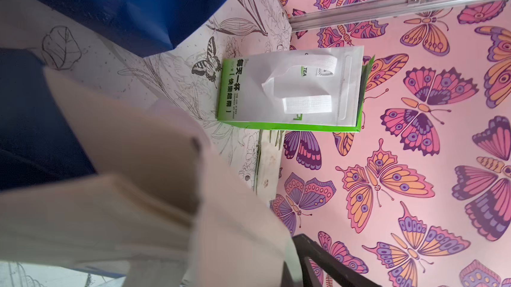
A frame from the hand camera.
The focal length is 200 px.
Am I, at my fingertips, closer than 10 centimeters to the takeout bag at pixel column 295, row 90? no
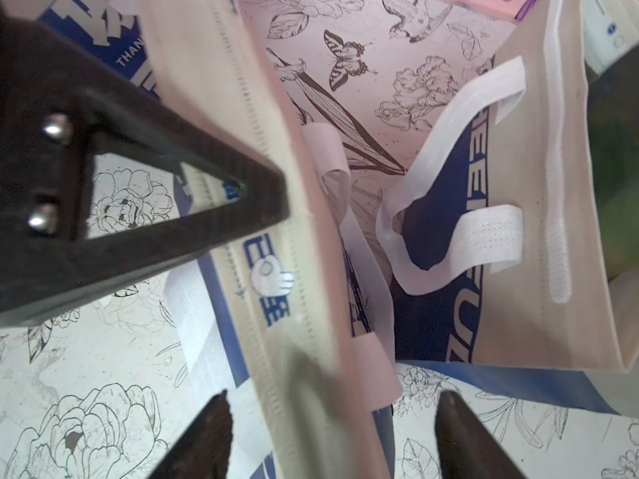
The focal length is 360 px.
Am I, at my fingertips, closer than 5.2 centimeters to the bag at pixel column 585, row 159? no
